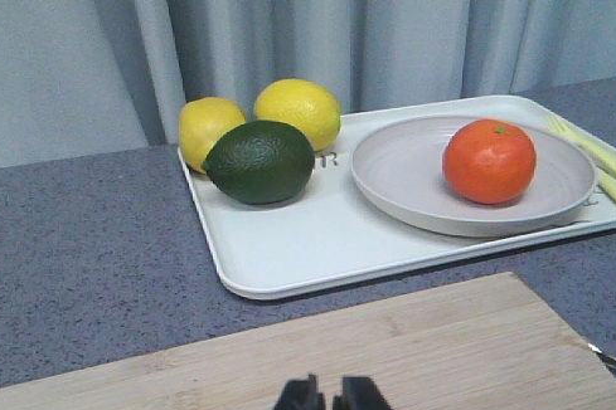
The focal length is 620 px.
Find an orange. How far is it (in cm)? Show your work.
Position in the image: (490, 156)
Edge pixels: (445, 147), (531, 175)
Size in pixels = sqrt((531 - 445)^2 + (175 - 147)^2) = 90 px
Actual size: about 7.0 cm
Depth = focal length * actual size / size in pixels = 620 * 7.0 / 90 = 48.2 cm
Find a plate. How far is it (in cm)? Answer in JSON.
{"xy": [397, 175], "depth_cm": 55.3}
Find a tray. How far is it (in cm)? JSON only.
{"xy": [328, 239], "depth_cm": 46.7}
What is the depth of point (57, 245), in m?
0.466
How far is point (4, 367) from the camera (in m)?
0.361
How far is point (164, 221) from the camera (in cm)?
49.4
